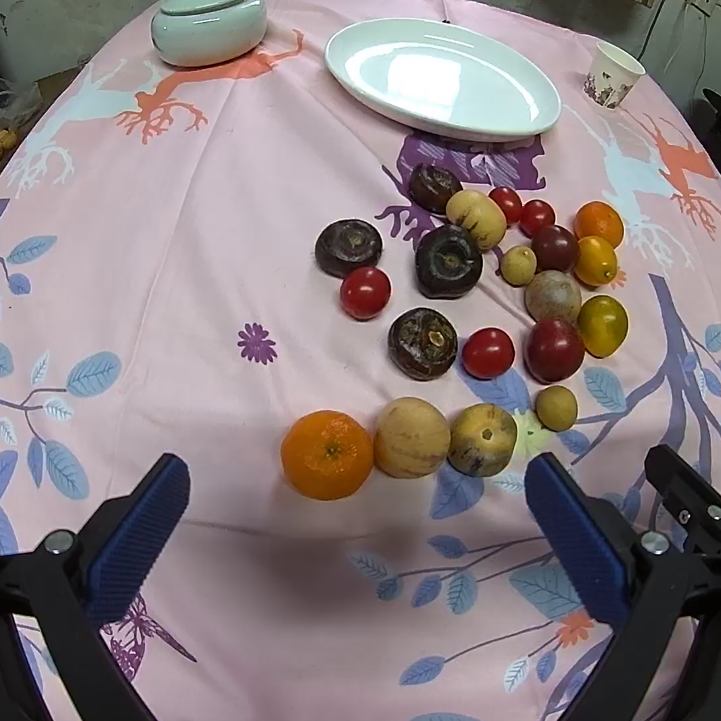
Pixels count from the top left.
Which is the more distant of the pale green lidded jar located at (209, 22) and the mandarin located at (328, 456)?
the pale green lidded jar
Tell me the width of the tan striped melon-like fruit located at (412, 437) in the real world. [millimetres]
39 millimetres
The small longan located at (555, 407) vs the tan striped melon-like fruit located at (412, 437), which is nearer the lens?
the tan striped melon-like fruit
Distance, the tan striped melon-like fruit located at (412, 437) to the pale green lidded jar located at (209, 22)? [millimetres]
441 millimetres
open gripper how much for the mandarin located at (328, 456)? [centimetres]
4.6 centimetres
